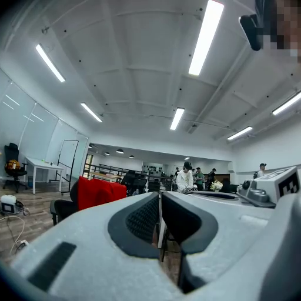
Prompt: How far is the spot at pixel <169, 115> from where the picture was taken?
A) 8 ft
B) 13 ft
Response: B

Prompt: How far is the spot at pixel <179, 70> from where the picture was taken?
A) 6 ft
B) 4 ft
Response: A

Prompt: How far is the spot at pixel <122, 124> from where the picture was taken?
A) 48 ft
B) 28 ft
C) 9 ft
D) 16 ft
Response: D

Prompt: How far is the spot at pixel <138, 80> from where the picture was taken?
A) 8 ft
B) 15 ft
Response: A

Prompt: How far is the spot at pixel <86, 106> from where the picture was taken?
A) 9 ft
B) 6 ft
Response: A

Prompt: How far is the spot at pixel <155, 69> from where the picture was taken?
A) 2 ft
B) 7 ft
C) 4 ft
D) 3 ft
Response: B

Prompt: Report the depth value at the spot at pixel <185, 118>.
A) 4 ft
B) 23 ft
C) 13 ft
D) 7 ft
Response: C

